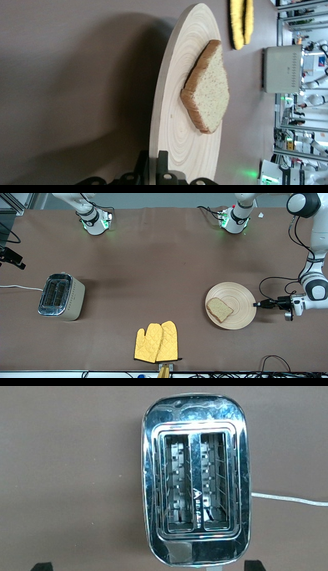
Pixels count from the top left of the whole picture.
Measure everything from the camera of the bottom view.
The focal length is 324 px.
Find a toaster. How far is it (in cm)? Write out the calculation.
Position in the image: (196, 480)
Edge pixels: (191, 395), (200, 566)
Size in the image = √((200 − 191)² + (566 − 395)²) = 171 px
True size ≈ 24.4 cm
Distance from the camera = focal length × true size / size in the image = 324 × 24.4 / 171 = 46.2 cm
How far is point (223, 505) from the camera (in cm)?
49.1
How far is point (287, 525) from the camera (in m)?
0.64
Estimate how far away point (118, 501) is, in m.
0.64
